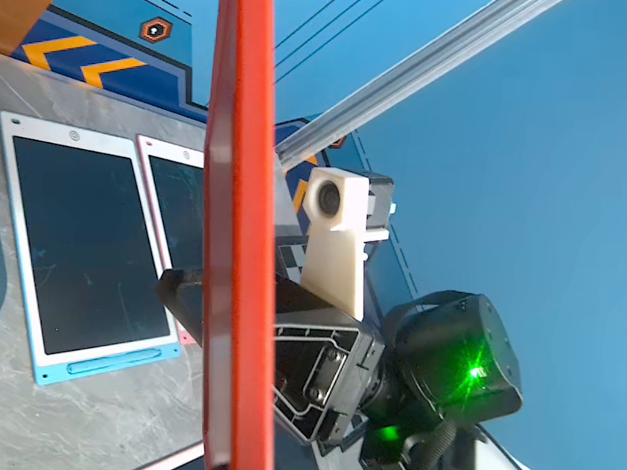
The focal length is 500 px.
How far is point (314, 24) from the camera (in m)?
0.75
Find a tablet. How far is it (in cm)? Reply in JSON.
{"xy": [88, 249], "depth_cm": 57.2}
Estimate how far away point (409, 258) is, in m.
0.90
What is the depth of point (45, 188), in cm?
56.2
